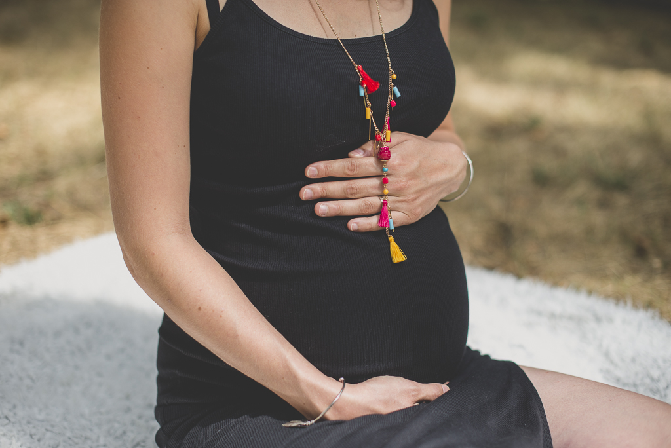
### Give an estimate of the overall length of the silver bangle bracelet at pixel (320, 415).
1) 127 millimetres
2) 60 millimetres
2

